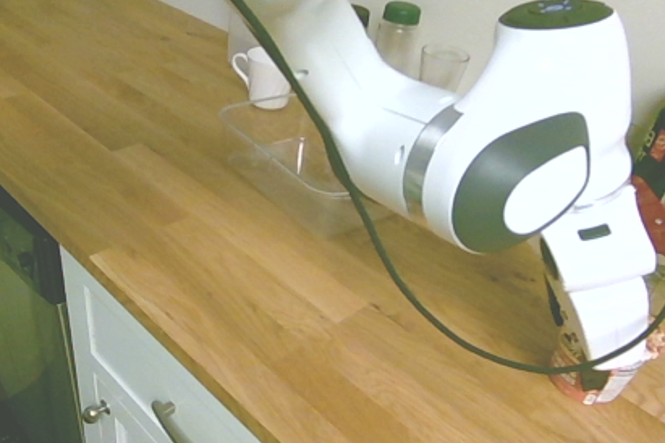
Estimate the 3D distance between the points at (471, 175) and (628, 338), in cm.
18.5
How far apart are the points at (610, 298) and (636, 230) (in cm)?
5.0
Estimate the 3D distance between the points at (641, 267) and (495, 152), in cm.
14.4
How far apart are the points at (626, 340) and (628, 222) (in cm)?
8.4
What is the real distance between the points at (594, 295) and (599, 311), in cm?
1.2
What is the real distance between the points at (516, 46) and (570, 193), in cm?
9.8
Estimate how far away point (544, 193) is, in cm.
39.1
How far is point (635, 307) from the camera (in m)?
0.439
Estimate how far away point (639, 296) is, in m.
0.438
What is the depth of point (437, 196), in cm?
39.5
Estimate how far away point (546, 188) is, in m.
0.390
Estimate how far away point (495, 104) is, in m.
0.388
